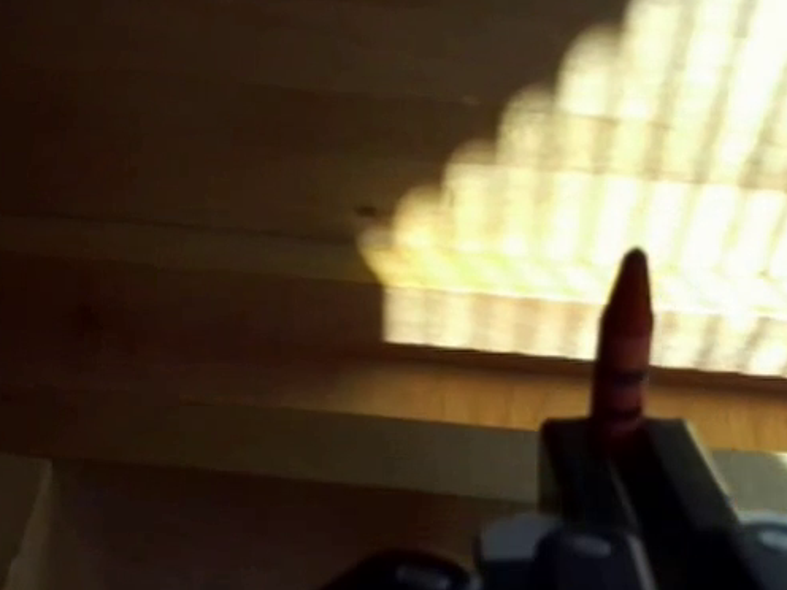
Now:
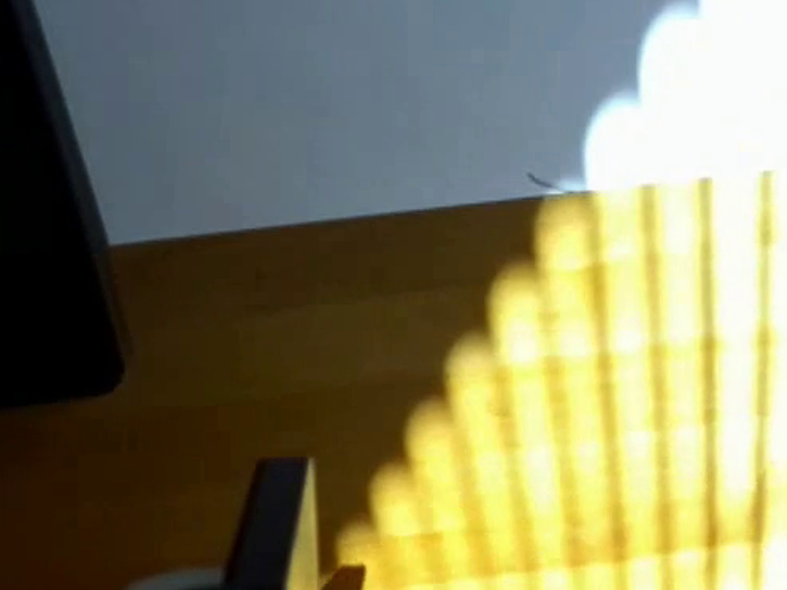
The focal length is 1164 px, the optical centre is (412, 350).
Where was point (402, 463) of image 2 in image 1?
[613, 28]
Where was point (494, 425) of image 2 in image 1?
[732, 5]
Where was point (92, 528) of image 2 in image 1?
[246, 26]
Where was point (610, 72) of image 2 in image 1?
out of view
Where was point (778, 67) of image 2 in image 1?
out of view
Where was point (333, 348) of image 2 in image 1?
out of view
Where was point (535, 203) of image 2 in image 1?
out of view
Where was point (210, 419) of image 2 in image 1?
out of view
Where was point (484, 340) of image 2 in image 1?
out of view
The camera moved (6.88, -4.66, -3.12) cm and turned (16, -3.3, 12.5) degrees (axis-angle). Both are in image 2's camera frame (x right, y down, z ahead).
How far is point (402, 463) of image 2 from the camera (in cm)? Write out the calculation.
Same point in image 1: (613, 28)
Lens distortion: small
Without the rotation = (613, 28) rotated by (-16, 3.3, -12.5) degrees = (635, 315)
Parallax in x = 635 - 402 = 233 px
Pixels from centre = 635 - 412 = 223 px
Depth = (focal length × move right - pixels from centre × move ahead) / parallax = (1164 × 6.88 - 223 × (-3.12)) / 233 = (8008.32 - (-695.76)) / 233 = 8704.08 / 233 = 37.4 cm
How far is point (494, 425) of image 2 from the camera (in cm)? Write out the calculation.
Same point in image 1: (732, 5)
Lens distortion: small
Without the rotation = (732, 5) rotated by (-16, 3.3, -12.5) degrees = (742, 269)
Parallax in x = 742 - 494 = 248 px
Pixels from centre = 742 - 412 = 330 px
Depth = (focal length × move right - pixels from centre × move ahead) / parallax = (1164 × 6.88 - 330 × (-3.12)) / 248 = (8008.32 - (-1029.6)) / 248 = 9037.92 / 248 = 36.4 cm
